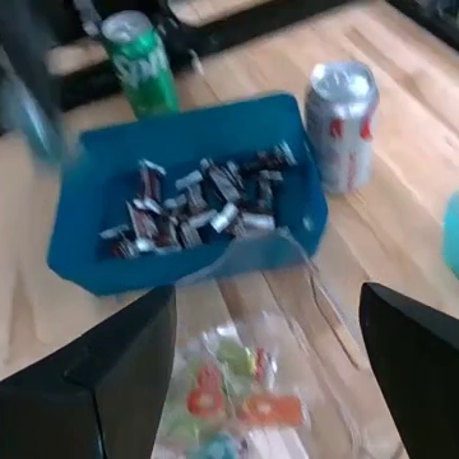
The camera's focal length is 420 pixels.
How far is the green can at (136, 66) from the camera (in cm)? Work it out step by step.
Real span ≈ 6.6 cm
Edges: (116, 75), (166, 53)
Span in the image = sqrt((166 - 116)^2 + (75 - 53)^2) = 55 px
Distance = focal length * real span / span in the image = 420 * 6.6 / 55 = 50.4 cm
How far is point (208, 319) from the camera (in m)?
0.384
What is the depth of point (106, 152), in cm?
47.9
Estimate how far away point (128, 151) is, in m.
0.481
